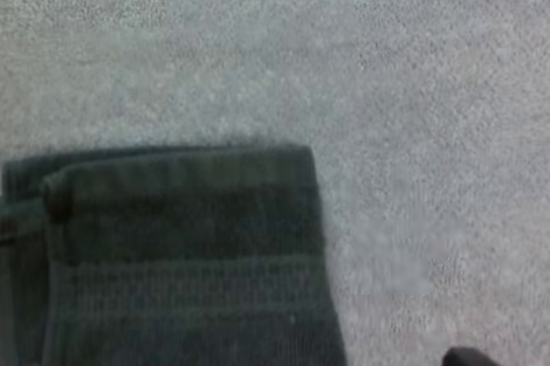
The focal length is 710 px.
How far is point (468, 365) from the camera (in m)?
0.085
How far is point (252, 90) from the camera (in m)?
0.311
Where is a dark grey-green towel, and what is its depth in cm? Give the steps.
Location: (192, 295)
Endpoints: (50, 275), (325, 275)
Span in pixels = 325 - 50 = 275 px
True span ≈ 11.4 cm
Distance = focal length · true span / span in pixels = 710 · 11.4 / 275 = 29.4 cm
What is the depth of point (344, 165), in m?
0.309
